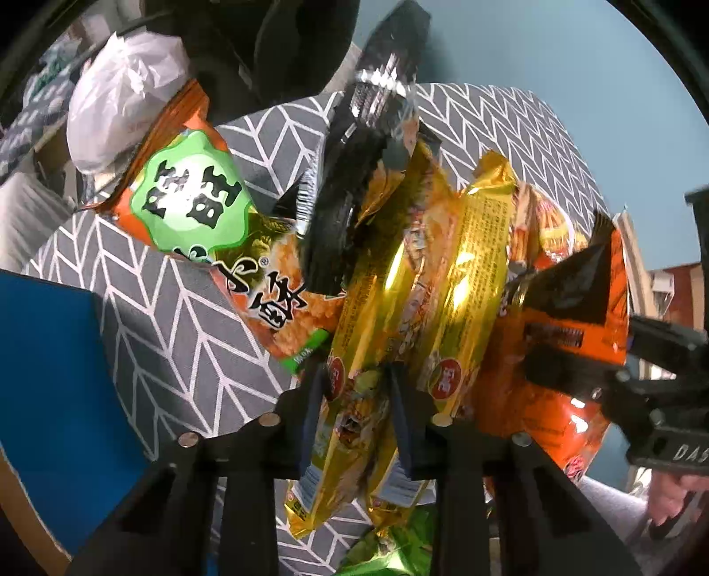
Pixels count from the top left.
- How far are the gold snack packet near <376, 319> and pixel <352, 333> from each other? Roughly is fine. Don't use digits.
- One centimetre.
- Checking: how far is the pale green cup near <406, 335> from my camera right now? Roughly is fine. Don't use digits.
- Not in view.
